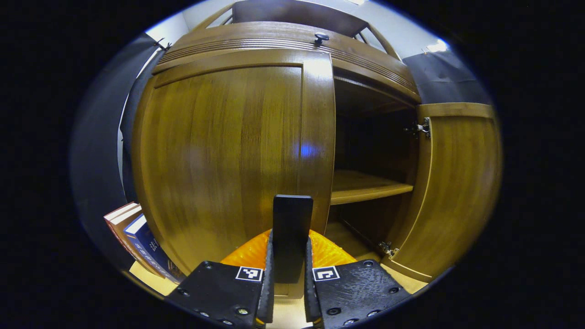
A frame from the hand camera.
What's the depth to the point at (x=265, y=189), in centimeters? ~14.7 centimeters
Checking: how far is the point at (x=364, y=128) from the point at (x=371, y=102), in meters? ~0.172 meters
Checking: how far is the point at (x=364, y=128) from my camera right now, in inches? ~16.9 inches
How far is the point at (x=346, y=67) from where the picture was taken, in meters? ~0.166 meters
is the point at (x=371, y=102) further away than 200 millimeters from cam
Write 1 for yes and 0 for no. 1
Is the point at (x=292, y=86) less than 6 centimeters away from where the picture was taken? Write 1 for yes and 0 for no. 0
